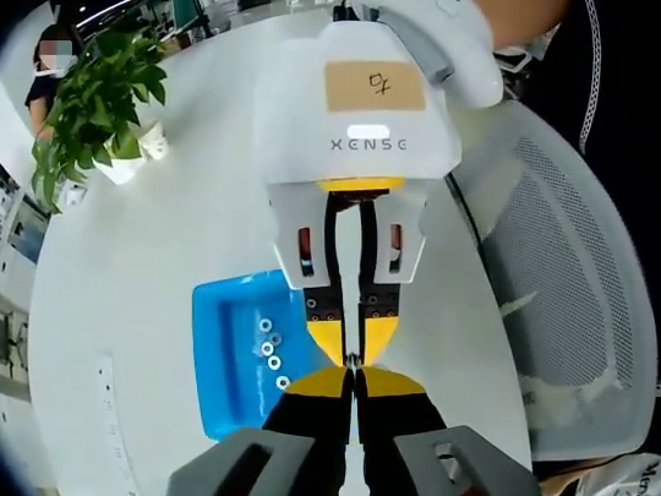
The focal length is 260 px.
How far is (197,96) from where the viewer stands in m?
0.579

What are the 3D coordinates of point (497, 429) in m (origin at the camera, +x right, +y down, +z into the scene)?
(0.184, 0.208, 0.193)

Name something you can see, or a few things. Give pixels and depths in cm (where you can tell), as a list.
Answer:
- table (141, 274): 33.6 cm
- plant (97, 103)
- container (227, 385): 25.0 cm

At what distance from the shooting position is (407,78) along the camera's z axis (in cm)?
5.4

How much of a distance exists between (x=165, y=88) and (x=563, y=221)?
3.814ft

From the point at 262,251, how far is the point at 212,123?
0.372 metres

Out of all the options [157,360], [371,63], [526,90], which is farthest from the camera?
[157,360]

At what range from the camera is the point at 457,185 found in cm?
34.5

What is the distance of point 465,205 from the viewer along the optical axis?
34.1cm

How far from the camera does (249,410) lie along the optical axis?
0.779 ft

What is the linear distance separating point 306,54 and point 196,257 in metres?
0.342

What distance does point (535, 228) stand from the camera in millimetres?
243

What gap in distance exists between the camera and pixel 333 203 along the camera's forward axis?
0.454ft

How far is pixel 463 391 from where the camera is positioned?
0.223m

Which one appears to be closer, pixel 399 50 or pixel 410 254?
pixel 399 50

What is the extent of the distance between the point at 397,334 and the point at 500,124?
0.291 m

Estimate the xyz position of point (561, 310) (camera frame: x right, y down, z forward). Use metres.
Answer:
(0.261, 0.072, 0.201)

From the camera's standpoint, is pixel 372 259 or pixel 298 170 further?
pixel 372 259
